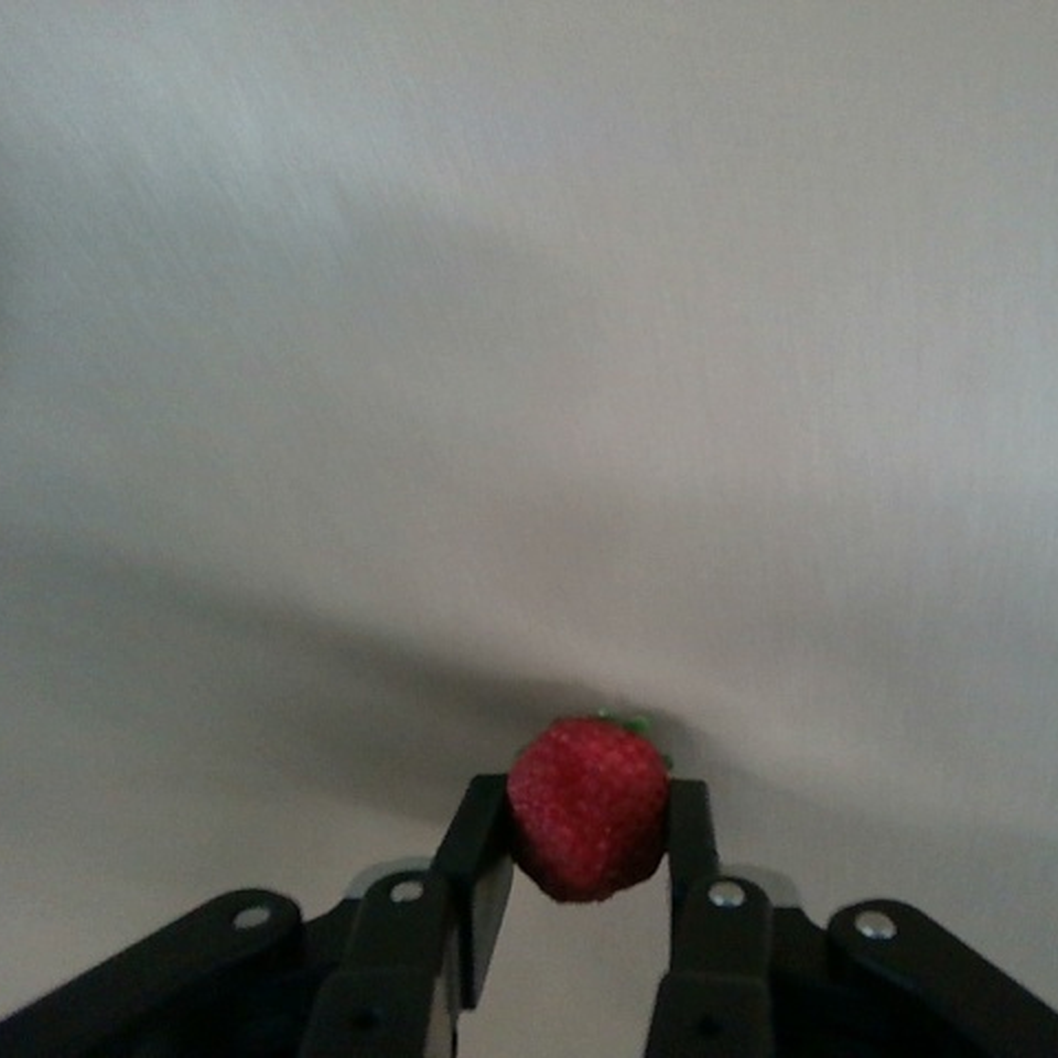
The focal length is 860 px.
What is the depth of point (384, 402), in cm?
15.5
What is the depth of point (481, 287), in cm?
15.1
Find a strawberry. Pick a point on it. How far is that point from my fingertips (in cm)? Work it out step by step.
Where the fingertips would meet: at (588, 861), depth ≈ 16.4 cm
Strawberry: at (587, 787), depth ≈ 14.7 cm
Forward = object depth - fingertip depth = 14.7 - 16.4 = -1.7 cm
Right of the fingertips ≈ 0.1 cm
Down from the fingertips ≈ -1.9 cm
Total distance = √(forward² + right² + down²) = √((-1.7)² + 0.1² + (-1.9)²) = 2.6 cm
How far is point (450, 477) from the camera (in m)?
0.157
